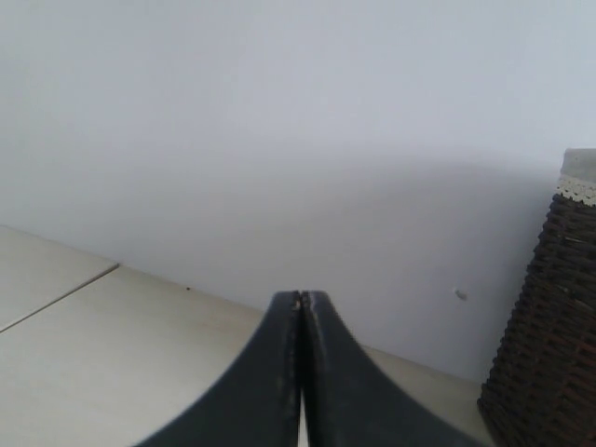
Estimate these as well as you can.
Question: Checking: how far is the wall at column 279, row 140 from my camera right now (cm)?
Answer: ~65.6 cm

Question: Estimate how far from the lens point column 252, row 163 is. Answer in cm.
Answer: ~67.5 cm

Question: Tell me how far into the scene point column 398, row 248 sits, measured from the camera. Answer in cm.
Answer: ~65.8 cm

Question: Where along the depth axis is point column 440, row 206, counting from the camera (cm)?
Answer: ~62.9 cm

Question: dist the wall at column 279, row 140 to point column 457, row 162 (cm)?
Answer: ~24.4 cm

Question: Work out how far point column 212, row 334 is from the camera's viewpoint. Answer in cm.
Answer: ~63.1 cm

